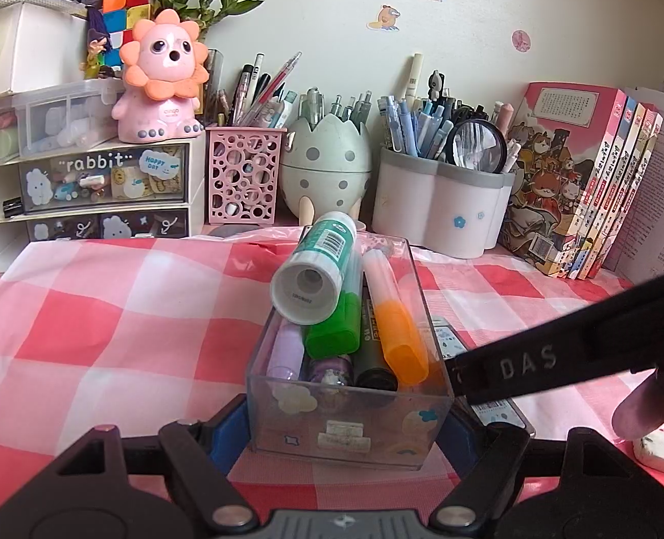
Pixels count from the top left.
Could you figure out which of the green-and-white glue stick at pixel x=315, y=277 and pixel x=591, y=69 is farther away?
Pixel x=591, y=69
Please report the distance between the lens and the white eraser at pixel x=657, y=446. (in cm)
Approximately 14 cm
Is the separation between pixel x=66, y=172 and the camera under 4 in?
Nope
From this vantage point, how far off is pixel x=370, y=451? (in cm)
Approximately 13 cm
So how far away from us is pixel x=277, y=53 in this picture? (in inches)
Approximately 14 in
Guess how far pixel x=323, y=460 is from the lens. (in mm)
Approximately 135 mm
